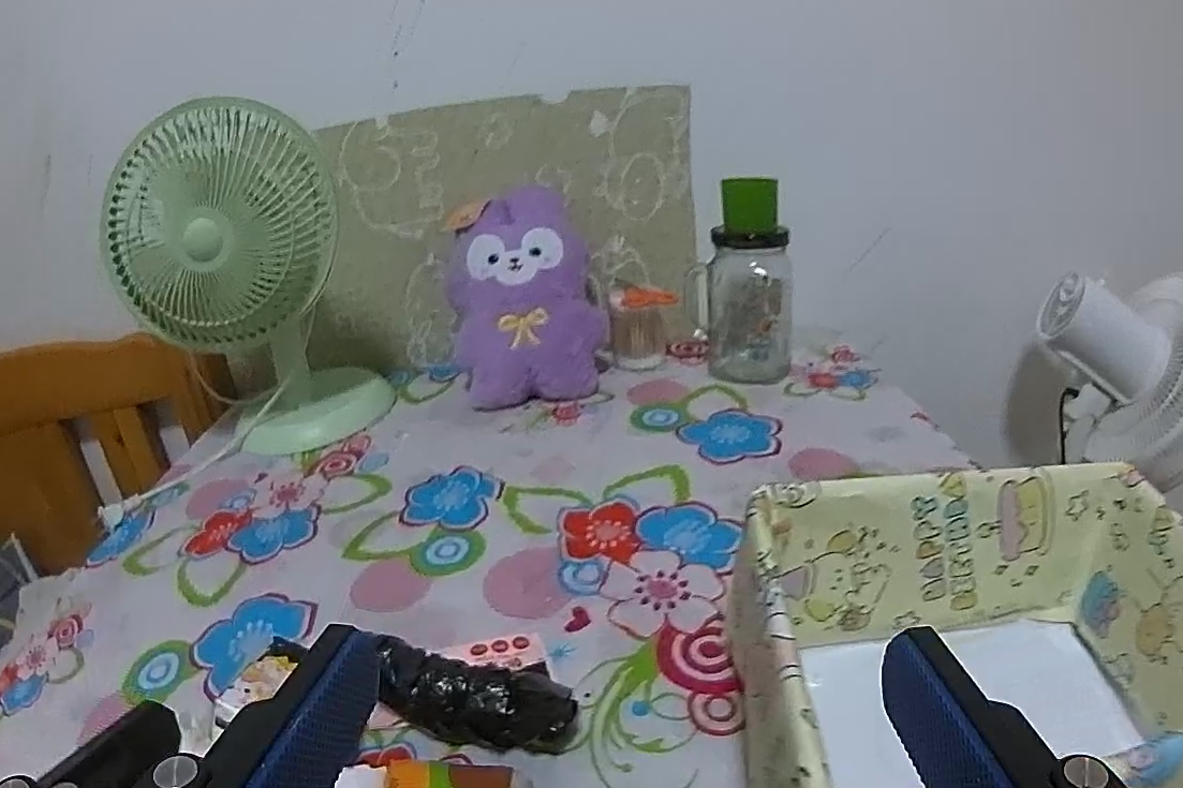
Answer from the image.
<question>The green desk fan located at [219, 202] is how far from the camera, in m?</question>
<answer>0.406 metres</answer>
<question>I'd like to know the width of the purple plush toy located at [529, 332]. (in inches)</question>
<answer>5.0 inches</answer>
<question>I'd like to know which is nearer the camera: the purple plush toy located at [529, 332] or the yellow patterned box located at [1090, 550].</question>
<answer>the yellow patterned box</answer>
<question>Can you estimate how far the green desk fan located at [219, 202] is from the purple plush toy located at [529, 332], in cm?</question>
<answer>29.1 centimetres</answer>
